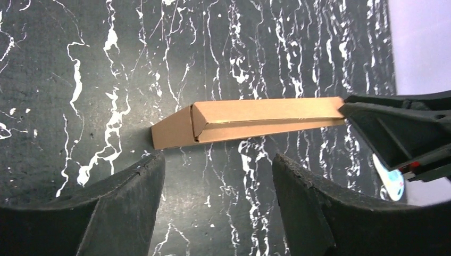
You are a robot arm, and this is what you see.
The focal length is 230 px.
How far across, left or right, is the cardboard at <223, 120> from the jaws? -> I'd say 0.4cm right.
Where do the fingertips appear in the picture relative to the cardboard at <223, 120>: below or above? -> The fingertips appear below the cardboard at <223, 120> in the picture.
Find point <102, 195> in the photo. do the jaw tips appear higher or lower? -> In the photo, the jaw tips appear higher than point <102, 195>.
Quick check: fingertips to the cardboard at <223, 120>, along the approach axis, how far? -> 3.4cm more.
